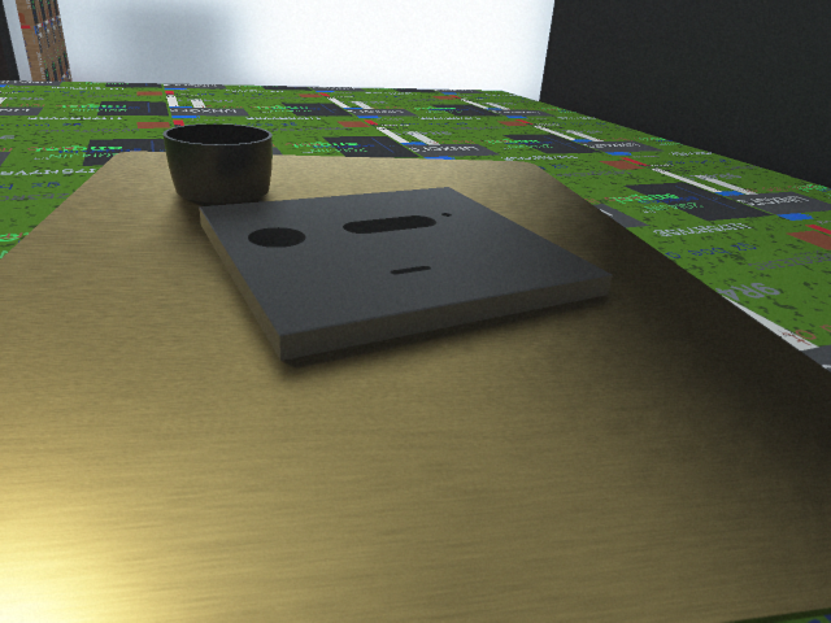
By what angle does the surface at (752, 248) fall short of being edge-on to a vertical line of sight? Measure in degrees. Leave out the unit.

90

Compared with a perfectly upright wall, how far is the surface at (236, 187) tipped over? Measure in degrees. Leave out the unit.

9

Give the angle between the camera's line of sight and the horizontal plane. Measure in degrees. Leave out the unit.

27

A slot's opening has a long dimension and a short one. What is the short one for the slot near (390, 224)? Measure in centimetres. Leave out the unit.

2

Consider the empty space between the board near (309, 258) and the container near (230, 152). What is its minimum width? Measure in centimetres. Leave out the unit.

3

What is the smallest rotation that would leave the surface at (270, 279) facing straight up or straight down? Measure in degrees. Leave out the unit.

0

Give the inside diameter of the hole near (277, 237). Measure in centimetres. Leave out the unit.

3

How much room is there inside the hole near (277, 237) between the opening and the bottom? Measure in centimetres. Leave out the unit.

1

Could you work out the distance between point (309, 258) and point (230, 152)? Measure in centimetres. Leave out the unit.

12

